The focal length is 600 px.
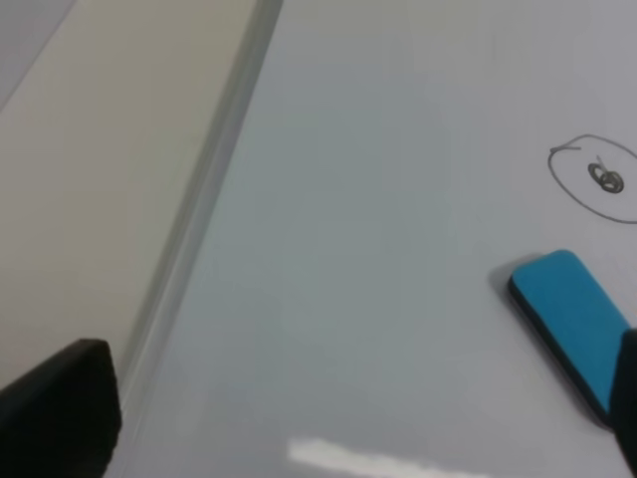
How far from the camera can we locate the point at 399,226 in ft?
1.329

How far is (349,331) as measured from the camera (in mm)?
363

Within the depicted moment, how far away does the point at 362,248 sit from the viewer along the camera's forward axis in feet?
1.292

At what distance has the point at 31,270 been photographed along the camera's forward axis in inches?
14.51

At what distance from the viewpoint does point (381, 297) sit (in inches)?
14.83

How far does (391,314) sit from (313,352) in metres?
0.055

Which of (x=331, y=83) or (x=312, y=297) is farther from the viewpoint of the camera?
(x=331, y=83)

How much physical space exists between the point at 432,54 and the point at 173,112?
8.38 inches

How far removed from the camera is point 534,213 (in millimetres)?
421

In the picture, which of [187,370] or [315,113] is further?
[315,113]

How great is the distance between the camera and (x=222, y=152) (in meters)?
0.425

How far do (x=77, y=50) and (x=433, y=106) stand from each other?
27.4 centimetres

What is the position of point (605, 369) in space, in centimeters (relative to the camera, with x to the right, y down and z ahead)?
(16.3, 7.6, 34.5)

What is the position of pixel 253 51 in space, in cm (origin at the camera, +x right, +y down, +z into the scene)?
(-5.1, -14.6, 48.1)

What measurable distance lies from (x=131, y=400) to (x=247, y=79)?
0.829 ft

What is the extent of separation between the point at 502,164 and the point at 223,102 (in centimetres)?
20.9

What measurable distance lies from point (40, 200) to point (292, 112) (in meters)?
0.183

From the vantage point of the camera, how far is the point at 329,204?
410 millimetres

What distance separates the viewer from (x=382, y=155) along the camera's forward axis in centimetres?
43.5

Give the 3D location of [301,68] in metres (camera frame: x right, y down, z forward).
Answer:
(-0.013, -0.131, 0.474)

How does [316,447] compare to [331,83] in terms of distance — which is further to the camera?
[331,83]
